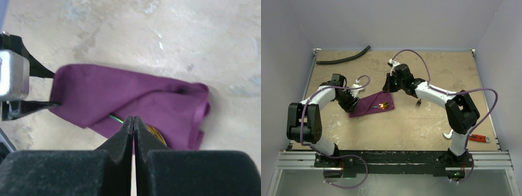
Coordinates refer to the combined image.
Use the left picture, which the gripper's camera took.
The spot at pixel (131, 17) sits 27.2 centimetres from the camera.
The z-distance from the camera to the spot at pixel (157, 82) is 21.9 centimetres.
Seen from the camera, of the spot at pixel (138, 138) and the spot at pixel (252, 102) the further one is the spot at pixel (252, 102).
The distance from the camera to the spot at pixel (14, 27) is 43.6 centimetres.
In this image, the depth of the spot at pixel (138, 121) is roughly 12.5 centimetres.
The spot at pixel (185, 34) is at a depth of 23.2 centimetres.
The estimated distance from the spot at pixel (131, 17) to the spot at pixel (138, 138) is 23.1 centimetres.
